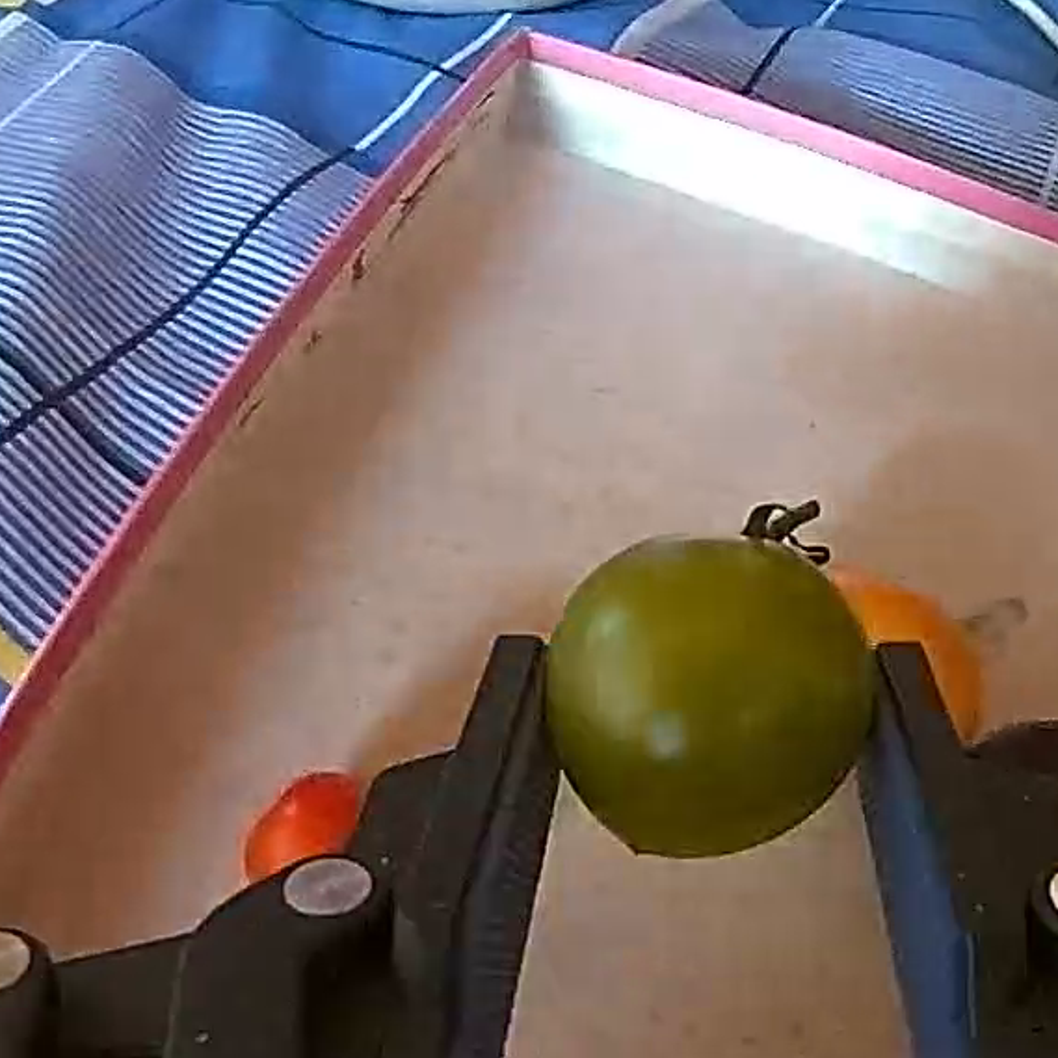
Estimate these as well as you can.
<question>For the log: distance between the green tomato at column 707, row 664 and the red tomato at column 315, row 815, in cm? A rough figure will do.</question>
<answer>7 cm</answer>
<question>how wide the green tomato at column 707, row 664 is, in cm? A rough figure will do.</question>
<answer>3 cm</answer>
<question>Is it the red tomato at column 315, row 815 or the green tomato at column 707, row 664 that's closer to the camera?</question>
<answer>The green tomato</answer>
